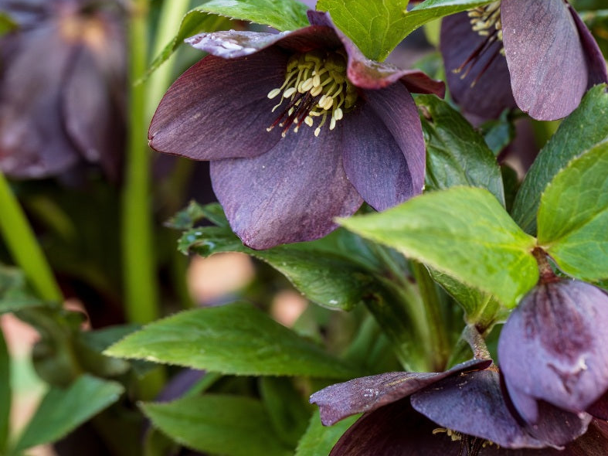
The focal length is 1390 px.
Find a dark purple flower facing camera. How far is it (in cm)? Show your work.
Pixel: (295, 129)
Endpoints: (156, 110), (422, 148)
Size in the image = √((422 − 156)² + (148 − 110)²) = 269 px
Real size ≈ 5.7 cm
Distance = focal length × real size ÷ size in the image = 1390 × 5.7 ÷ 269 = 29.5 cm
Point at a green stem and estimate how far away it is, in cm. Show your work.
Pixel: (139, 187)
Endpoints: (137, 4), (139, 321)
Size in the image = √((139 − 137)² + (321 − 4)²) = 317 px
Real size ≈ 9.2 cm
Distance = focal length × real size ÷ size in the image = 1390 × 9.2 ÷ 317 = 40.3 cm
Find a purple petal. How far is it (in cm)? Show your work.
Pixel: (379, 390)
Endpoints: (314, 404), (489, 361)
Size in the image = √((489 − 314)² + (404 − 361)²) = 180 px
Real size ≈ 3.4 cm
Distance = focal length × real size ÷ size in the image = 1390 × 3.4 ÷ 180 = 26.3 cm
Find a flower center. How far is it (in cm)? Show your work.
Pixel: (313, 92)
Endpoints: (270, 131), (344, 56)
Size in the image = √((344 − 270)² + (131 − 56)²) = 105 px
Real size ≈ 2.3 cm
Distance = focal length × real size ÷ size in the image = 1390 × 2.3 ÷ 105 = 30.4 cm
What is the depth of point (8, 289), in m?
0.38
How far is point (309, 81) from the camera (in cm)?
29.6
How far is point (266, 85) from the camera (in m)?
0.30
